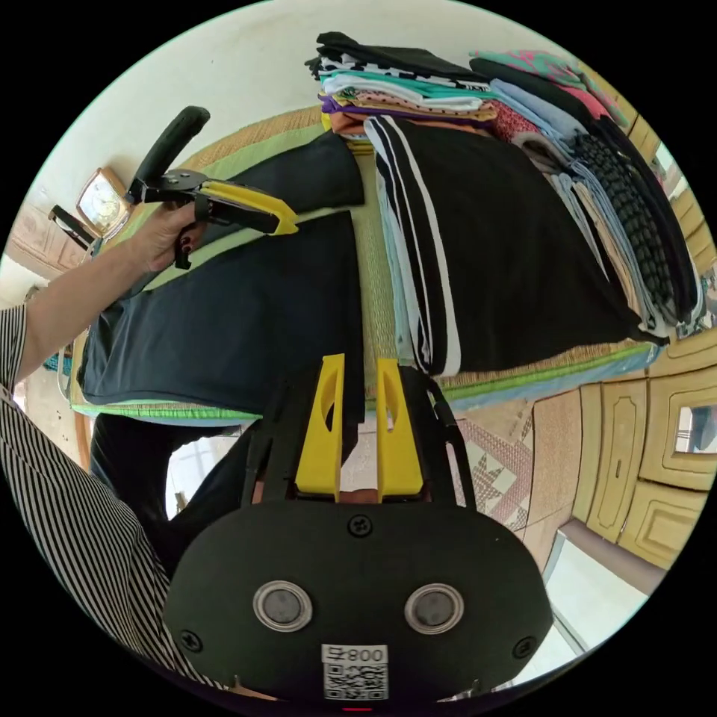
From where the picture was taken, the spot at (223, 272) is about 21.2 centimeters away.
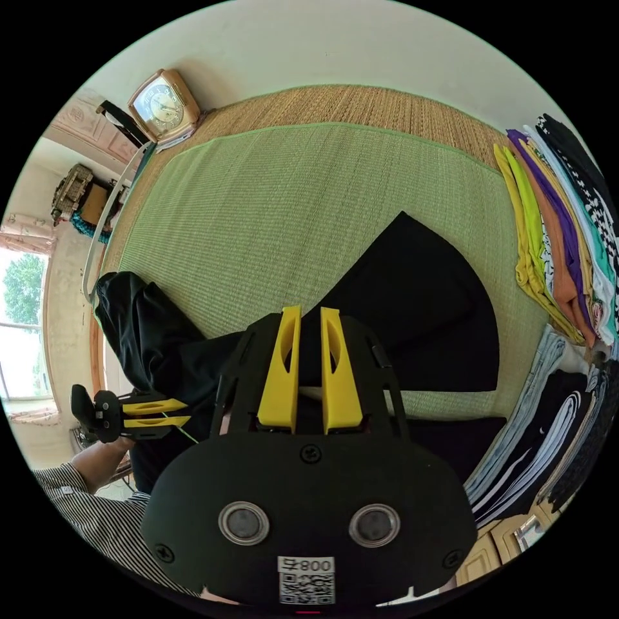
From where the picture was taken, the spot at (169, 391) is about 20.6 centimeters away.
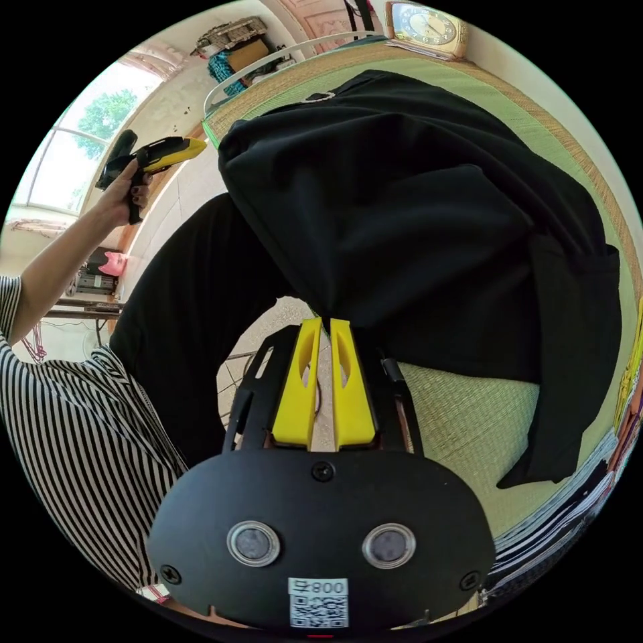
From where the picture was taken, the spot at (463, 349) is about 15.5 centimeters away.
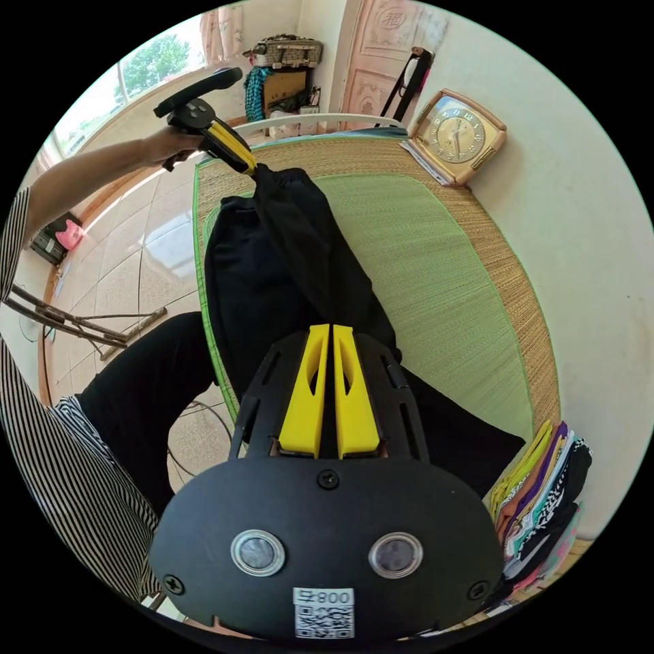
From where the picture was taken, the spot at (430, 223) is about 36.1 centimeters away.
